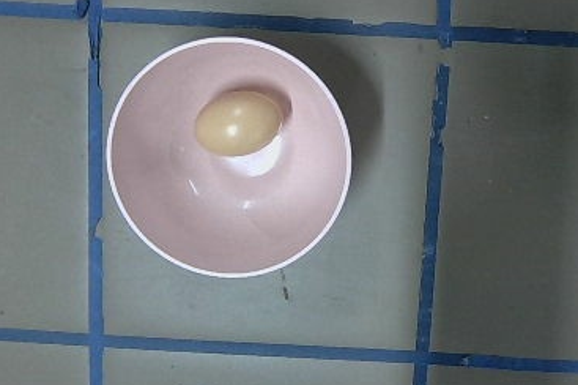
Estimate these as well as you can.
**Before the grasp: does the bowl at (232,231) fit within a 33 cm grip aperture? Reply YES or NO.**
YES

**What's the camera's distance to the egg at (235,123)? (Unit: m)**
0.469 m

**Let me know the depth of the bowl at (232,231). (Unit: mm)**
489 mm

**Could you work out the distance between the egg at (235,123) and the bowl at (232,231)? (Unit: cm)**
7.4 cm

